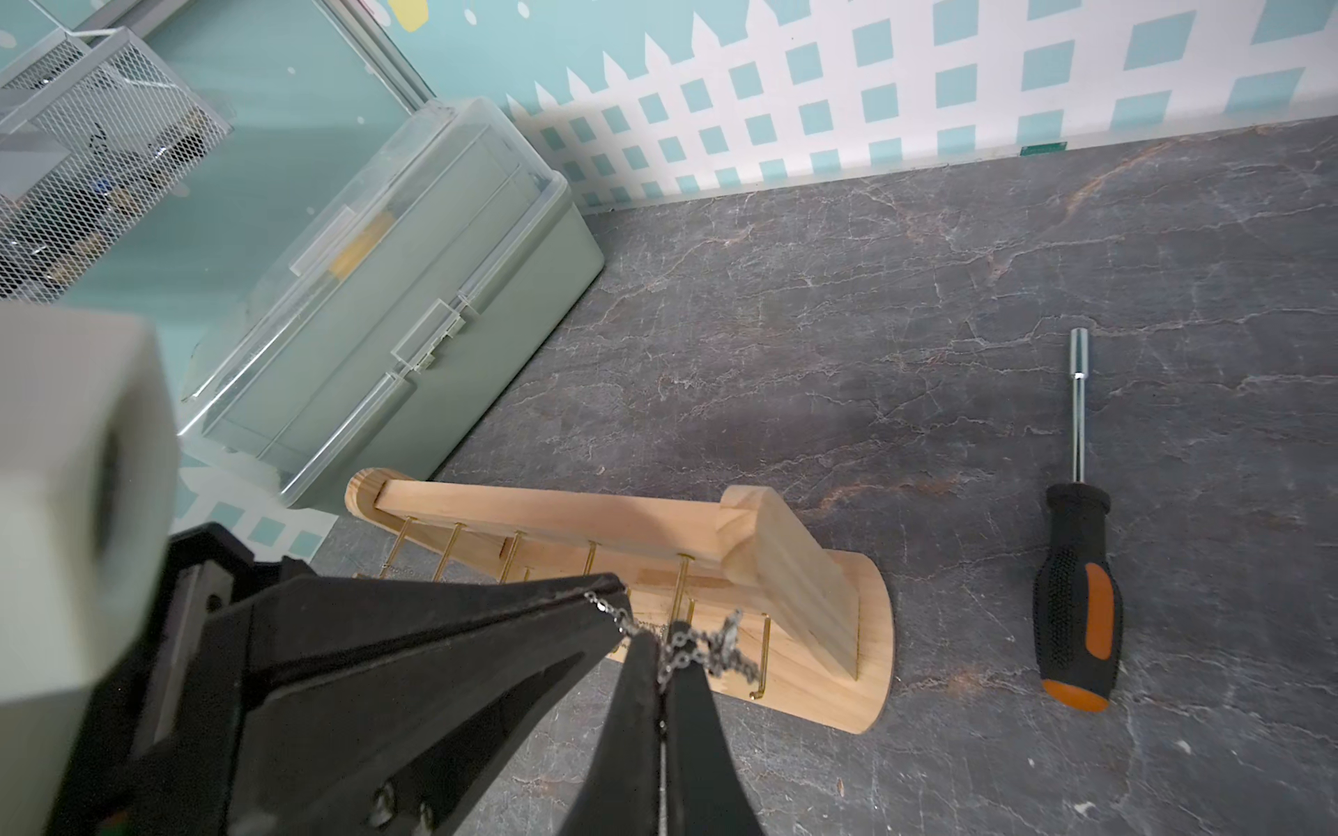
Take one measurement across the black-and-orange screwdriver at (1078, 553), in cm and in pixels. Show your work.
Physical size: about 20.5 cm
Edge pixels: (1078, 329), (1078, 708)
Apparent size = 708 - 329 = 379 px
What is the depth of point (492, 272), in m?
0.48
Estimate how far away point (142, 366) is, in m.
0.06
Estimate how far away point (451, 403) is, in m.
0.52
